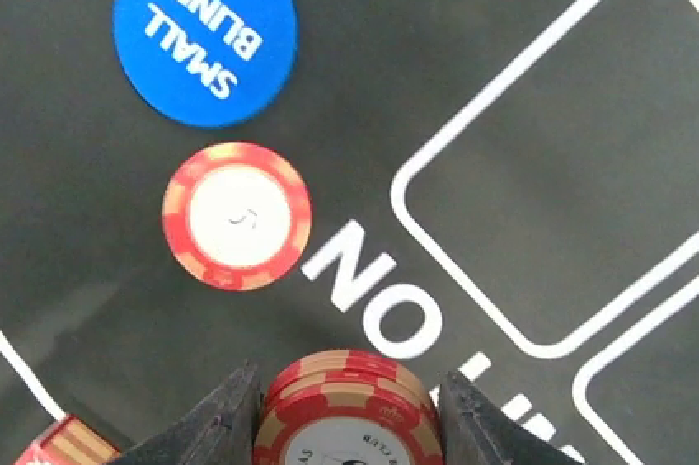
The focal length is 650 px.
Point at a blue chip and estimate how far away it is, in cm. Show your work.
Position in the image: (203, 7)
Opposite edges: (114, 28), (295, 28)
Size in pixels = 295 - 114 = 181 px
Actual size ~ 4.9 cm
Distance = focal length * actual size / size in pixels = 650 * 4.9 / 181 = 17.6 cm
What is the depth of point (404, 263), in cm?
18.6
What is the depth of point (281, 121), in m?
0.178
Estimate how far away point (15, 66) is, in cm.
17.9
